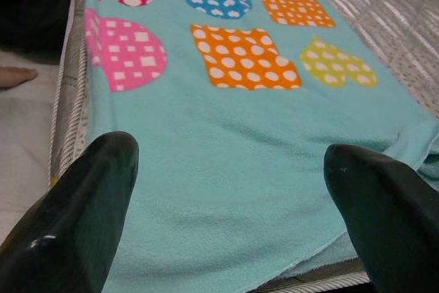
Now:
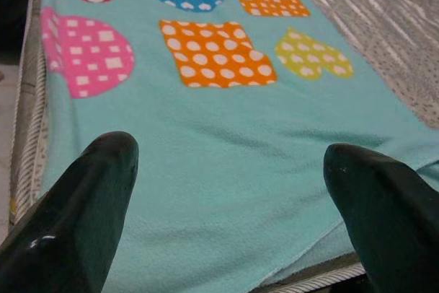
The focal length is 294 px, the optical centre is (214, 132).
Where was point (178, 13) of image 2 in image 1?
[208, 19]
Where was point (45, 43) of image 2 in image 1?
[88, 40]
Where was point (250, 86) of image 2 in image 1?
[275, 90]
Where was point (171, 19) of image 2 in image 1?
[201, 24]
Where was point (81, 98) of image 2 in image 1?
[118, 91]
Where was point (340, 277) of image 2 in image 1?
[358, 280]
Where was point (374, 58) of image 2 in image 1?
[399, 70]
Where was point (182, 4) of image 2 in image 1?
[212, 11]
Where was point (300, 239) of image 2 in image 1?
[321, 235]
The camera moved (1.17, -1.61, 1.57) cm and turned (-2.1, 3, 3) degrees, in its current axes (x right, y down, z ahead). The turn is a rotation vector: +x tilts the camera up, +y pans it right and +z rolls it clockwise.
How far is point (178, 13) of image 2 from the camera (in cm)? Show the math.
Match in image 1: (208, 19)
Lens distortion: small
With the camera's turn undone = (208, 19) rotated by (2.1, -3, -3) degrees = (186, 7)
Shift in x = 186 - 178 = 8 px, too small to triangulate
Estimated depth ~ 45.2 cm
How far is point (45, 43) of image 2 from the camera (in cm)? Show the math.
Match in image 1: (88, 40)
Lens distortion: small
With the camera's turn undone = (88, 40) rotated by (2.1, -3, -3) degrees = (63, 33)
Shift in x = 63 - 45 = 18 px
Pixels from centre = 63 - 214 = -151 px
Depth = (focal length * move right - pixels from centre * move ahead) / shift = (294 * 1.17 - (-151) * 1.57) / 18 = (343.98 - (-237.07)) / 18 = 581.05 / 18 = 32.3 cm
